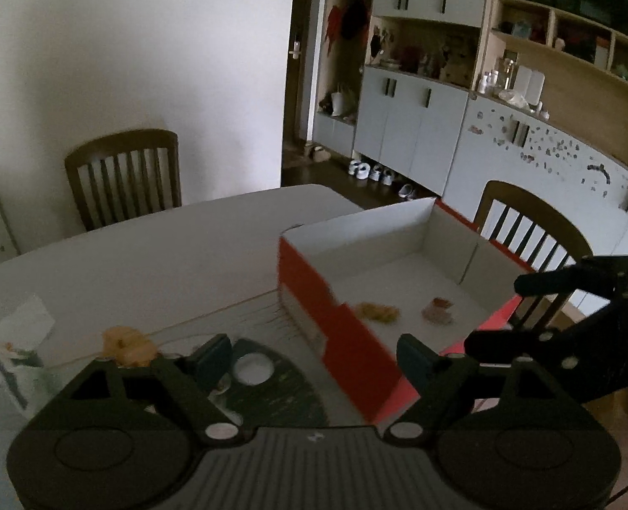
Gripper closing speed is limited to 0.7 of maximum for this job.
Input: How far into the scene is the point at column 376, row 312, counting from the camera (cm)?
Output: 39.5 centimetres
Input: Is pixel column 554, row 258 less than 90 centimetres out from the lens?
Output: No
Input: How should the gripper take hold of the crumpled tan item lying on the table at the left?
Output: Gently, with a light squeeze
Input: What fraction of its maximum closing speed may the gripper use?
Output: The gripper may close at up to 0.7 of its maximum speed.
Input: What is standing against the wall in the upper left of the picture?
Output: It is a dark wooden chair with a slatted back.
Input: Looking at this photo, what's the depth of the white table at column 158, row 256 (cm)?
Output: 46.3 centimetres
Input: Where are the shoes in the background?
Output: On the floor next to the white cabinets
